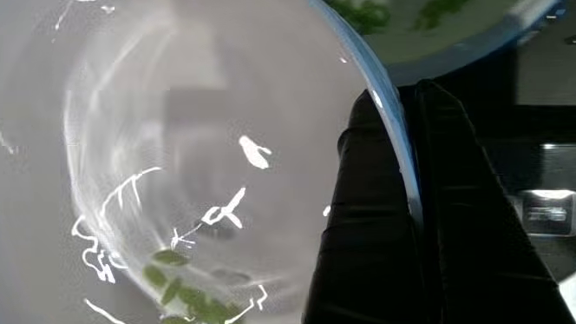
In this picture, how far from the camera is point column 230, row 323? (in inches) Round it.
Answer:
About 7 inches from the camera.
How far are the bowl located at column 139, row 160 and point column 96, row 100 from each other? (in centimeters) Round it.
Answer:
Just about 2 centimeters.
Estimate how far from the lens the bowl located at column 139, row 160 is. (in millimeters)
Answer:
Somewhere near 168 millimeters.
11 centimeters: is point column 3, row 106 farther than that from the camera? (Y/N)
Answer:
Y.
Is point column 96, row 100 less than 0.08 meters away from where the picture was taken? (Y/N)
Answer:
N.
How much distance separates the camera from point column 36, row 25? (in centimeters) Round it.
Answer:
It's about 16 centimeters away.
